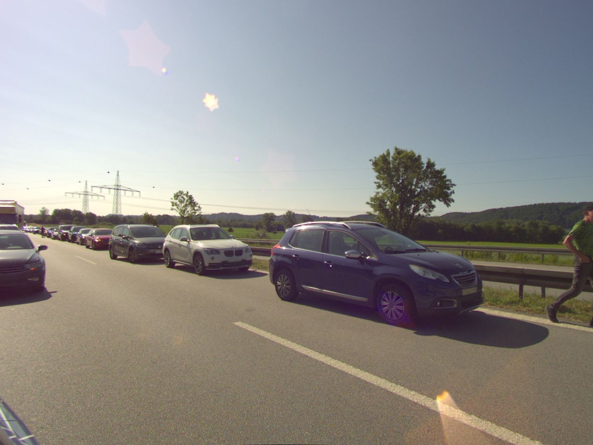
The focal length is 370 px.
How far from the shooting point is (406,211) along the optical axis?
29.7 meters

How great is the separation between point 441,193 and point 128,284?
79.0 feet

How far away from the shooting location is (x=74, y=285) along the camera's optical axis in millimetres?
9412

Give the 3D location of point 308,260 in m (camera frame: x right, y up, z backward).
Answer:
(0.22, -0.67, -6.79)

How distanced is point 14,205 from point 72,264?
25.5 m

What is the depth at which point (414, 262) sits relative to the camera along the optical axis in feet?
17.6

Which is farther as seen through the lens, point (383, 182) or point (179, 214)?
point (179, 214)

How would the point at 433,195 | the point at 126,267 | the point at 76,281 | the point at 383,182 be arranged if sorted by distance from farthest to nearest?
the point at 383,182
the point at 433,195
the point at 126,267
the point at 76,281

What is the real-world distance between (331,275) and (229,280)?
4.46 meters

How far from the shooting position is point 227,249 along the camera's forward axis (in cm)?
1121

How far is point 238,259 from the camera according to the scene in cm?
1128

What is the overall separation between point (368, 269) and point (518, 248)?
54.2 ft

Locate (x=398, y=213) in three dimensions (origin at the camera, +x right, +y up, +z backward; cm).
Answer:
(806, 73, -2932)

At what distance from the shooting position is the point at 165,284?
9531 mm

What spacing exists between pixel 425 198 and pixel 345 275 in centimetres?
2270

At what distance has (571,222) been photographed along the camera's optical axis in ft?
17.7

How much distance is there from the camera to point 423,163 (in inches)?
1176

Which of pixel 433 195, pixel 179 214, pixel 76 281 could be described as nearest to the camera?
pixel 76 281

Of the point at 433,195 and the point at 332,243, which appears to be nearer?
the point at 332,243

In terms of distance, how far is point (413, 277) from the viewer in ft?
17.1

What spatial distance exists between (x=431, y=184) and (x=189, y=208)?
49692 millimetres

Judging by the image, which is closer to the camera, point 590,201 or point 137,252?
point 590,201

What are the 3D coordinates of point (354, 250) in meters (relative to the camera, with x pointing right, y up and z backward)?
(0.93, -0.44, -5.90)
